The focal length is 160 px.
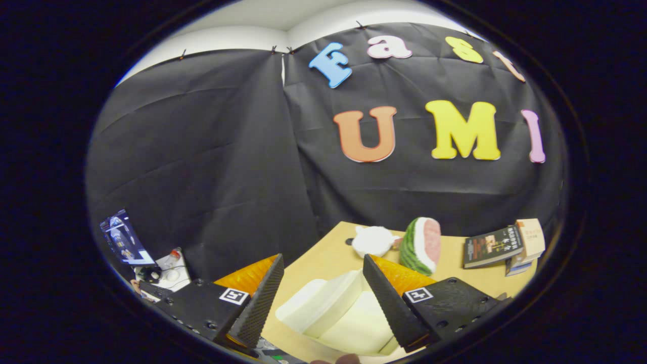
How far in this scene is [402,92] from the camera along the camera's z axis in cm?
58.7

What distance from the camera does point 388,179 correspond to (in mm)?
772

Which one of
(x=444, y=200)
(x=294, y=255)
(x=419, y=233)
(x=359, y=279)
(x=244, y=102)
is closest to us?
(x=359, y=279)

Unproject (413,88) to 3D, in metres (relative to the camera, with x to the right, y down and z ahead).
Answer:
(0.398, -0.514, 0.544)

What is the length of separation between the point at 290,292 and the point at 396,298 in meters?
0.532

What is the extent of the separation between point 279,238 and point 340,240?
1.437ft

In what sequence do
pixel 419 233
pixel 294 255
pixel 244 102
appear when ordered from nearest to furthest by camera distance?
pixel 419 233
pixel 244 102
pixel 294 255

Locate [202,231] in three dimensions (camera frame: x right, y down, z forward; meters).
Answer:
(-0.697, 0.297, 0.661)

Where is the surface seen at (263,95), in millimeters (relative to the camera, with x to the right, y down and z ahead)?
(-388, -612, 780)

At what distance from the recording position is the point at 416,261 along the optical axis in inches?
15.60

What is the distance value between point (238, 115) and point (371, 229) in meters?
0.928

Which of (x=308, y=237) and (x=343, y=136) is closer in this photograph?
(x=343, y=136)

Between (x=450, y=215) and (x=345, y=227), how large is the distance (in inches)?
22.38

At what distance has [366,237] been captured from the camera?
1.851ft

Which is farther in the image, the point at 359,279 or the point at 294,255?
the point at 294,255

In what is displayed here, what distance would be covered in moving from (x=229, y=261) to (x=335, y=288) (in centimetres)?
79.2

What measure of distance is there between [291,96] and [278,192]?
692 millimetres

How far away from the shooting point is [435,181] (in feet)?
2.102

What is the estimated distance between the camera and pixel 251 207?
0.833 m

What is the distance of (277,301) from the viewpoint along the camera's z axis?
1.245 ft

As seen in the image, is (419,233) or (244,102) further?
(244,102)

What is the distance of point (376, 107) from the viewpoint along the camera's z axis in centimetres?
68.8

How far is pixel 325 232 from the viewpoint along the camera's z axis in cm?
109.8
